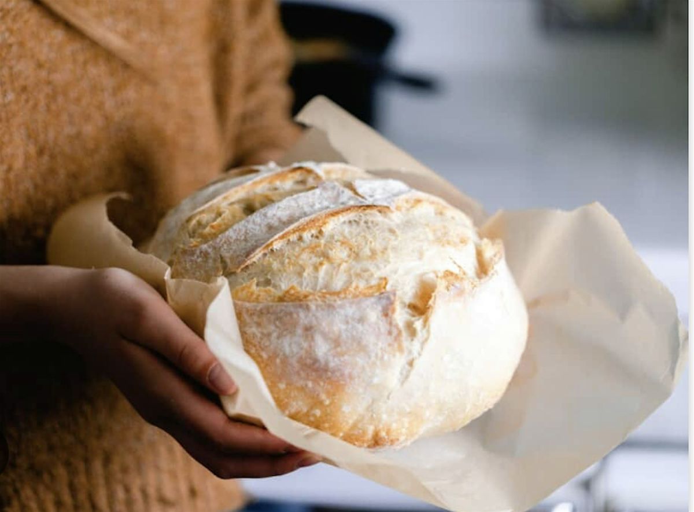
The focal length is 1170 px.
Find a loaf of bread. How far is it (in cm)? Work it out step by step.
Position in the image: (354, 296)
Edge pixels: (183, 201), (507, 382)
Apparent size = sqrt((507 - 183)^2 + (382 - 201)^2) = 371 px
Real size ≈ 21.0 cm
Distance = focal length * real size / apparent size = 1170 * 21.0 / 371 = 66.2 cm
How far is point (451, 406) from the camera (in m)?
0.67
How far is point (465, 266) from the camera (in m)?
0.70
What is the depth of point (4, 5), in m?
0.71
